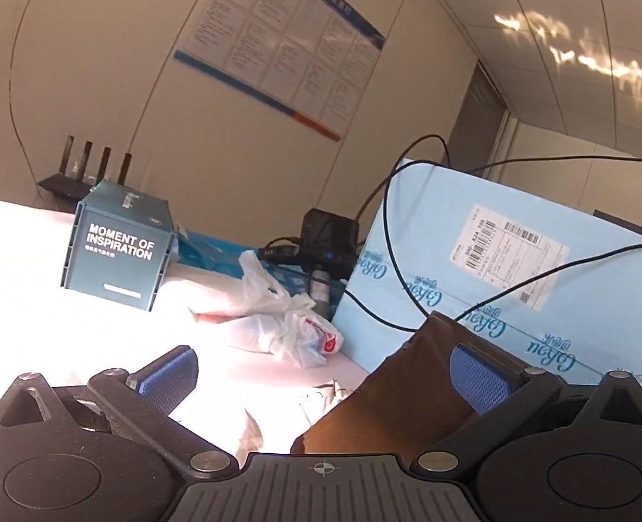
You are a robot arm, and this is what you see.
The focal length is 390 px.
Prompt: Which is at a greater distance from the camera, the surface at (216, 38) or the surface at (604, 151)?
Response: It would be the surface at (604, 151).

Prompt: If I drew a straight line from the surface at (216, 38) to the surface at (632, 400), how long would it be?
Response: I get 1.87 m.

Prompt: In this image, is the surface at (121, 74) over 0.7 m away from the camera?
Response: yes

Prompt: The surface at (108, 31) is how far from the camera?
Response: 1.19 m or so.

